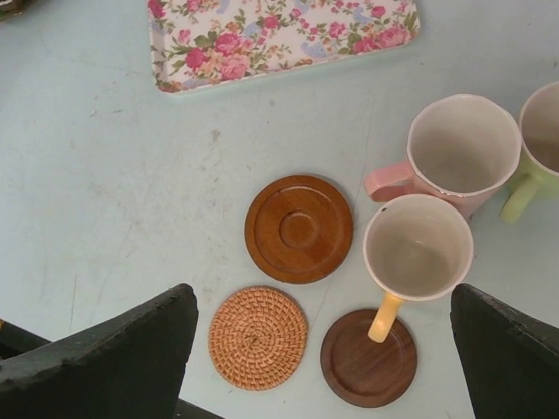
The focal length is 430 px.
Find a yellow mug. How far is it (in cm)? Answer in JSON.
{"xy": [417, 238], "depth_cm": 40.1}
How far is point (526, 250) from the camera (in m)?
0.410
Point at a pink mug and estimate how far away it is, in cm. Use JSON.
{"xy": [465, 140], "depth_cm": 35.8}
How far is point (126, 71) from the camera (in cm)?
50.1
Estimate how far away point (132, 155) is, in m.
0.480
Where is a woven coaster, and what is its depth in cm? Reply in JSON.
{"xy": [258, 326], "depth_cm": 42.1}
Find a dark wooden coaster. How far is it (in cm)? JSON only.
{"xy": [367, 366], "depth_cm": 40.2}
